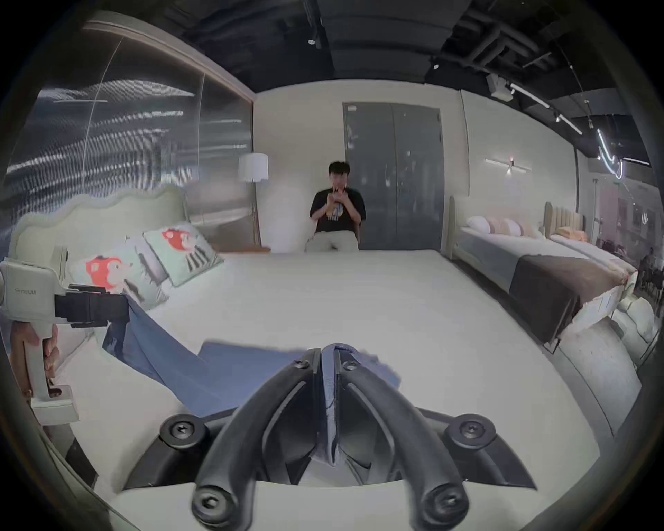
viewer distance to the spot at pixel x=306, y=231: 288 cm
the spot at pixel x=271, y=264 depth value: 113 cm
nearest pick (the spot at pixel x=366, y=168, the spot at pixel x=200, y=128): the spot at pixel x=200, y=128
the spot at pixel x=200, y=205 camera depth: 162 cm
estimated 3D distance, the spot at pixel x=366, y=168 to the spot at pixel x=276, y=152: 133 cm
